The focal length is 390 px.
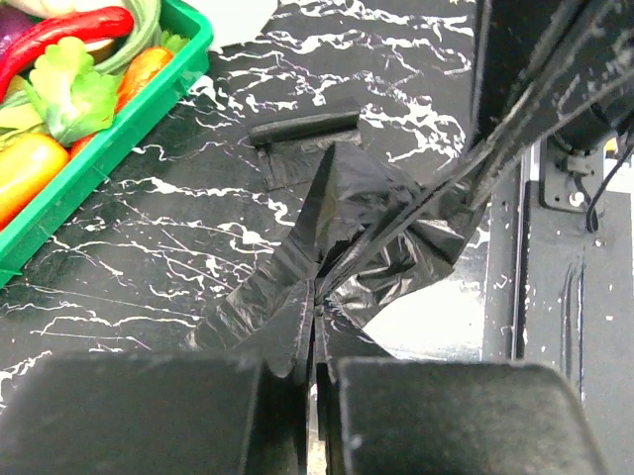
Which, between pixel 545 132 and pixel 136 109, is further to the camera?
pixel 136 109

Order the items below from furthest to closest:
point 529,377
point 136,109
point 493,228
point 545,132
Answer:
point 493,228 → point 136,109 → point 545,132 → point 529,377

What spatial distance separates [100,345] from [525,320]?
0.43 metres

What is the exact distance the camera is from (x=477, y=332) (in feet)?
1.31

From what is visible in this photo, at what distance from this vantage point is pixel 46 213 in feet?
1.18

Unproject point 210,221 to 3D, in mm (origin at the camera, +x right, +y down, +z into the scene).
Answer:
(-114, -21, 407)

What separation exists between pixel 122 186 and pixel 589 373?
0.53 metres

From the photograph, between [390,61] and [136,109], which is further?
[390,61]

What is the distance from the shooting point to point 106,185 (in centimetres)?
40.8

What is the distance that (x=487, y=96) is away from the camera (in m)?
0.11

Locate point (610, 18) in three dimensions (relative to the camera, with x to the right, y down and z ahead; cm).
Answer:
(6.3, -4.8, 8.3)

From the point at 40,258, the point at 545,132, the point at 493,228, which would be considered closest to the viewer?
the point at 545,132

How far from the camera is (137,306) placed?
0.38 metres

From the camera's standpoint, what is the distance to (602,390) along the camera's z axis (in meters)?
0.39

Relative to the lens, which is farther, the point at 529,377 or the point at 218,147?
the point at 218,147

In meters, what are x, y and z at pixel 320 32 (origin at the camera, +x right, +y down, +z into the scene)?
(0.002, -0.254, 0.465)

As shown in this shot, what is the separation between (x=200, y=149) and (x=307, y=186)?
0.408 ft

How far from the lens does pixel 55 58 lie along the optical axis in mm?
345

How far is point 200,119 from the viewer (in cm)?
43.1

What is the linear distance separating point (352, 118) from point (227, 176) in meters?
0.15

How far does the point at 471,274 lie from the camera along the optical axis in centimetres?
41.2

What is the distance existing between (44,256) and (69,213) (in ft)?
0.17

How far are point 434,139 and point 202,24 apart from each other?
0.28 meters
